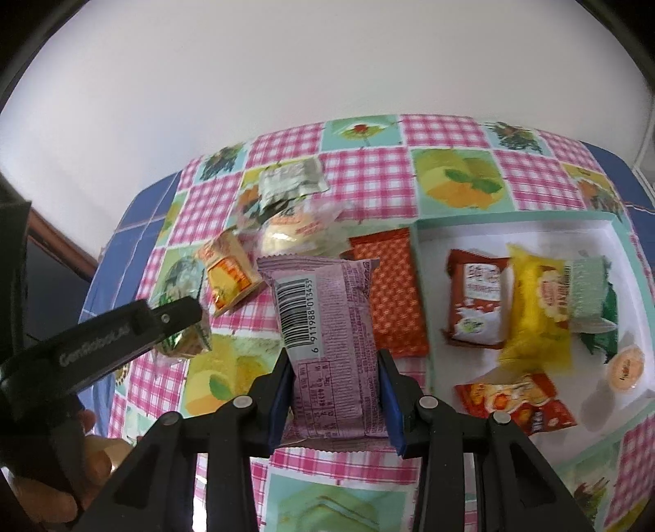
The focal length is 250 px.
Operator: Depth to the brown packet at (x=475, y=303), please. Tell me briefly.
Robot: 0.165 m.
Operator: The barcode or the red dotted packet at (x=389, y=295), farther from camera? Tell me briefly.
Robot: Farther: the red dotted packet
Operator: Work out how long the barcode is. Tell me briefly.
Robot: Approximately 0.028 m.
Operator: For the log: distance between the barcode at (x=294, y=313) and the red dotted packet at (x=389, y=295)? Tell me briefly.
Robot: They're about 0.119 m apart.
